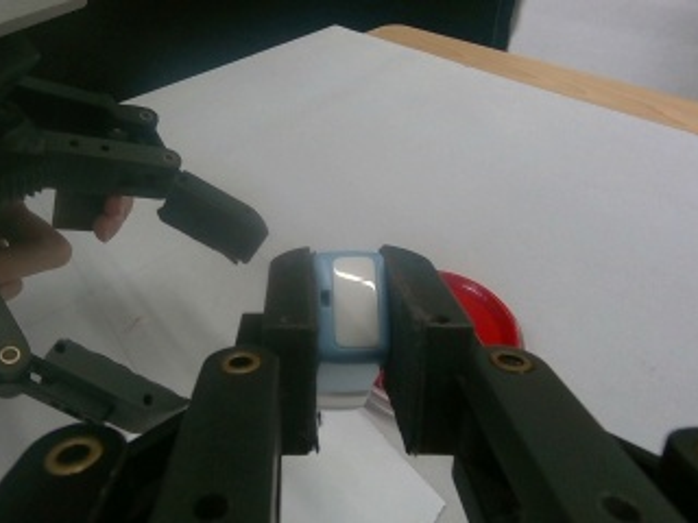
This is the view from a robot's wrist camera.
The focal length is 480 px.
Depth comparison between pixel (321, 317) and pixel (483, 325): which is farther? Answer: pixel (483, 325)
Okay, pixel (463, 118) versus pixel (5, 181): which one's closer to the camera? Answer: pixel (5, 181)
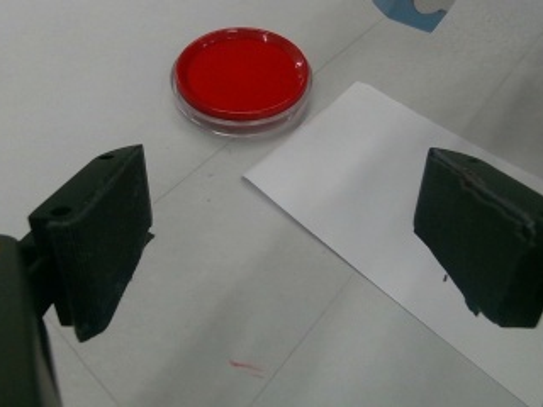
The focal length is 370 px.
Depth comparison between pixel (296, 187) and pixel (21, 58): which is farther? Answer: pixel (21, 58)
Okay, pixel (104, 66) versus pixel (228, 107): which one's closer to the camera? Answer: pixel (228, 107)
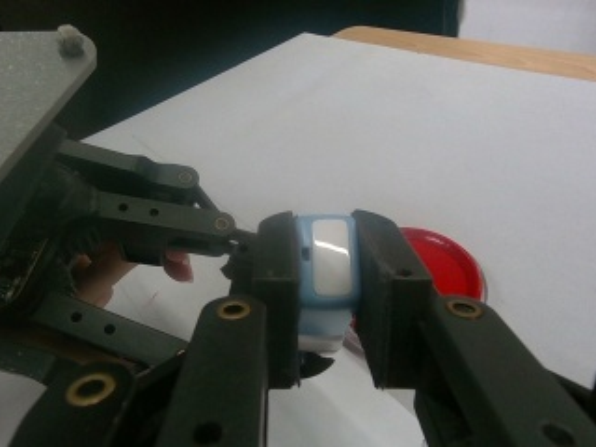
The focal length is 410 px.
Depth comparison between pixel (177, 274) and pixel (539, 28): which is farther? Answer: pixel (539, 28)
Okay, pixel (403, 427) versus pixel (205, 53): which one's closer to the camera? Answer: pixel (403, 427)
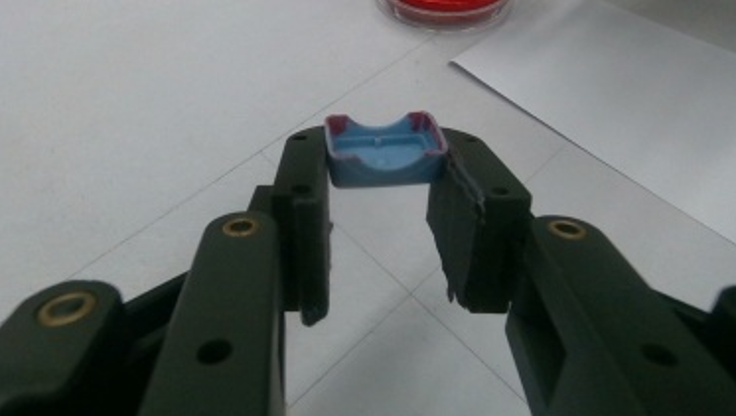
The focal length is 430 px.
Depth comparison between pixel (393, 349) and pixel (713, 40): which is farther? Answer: pixel (713, 40)
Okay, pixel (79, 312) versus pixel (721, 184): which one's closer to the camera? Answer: pixel (79, 312)
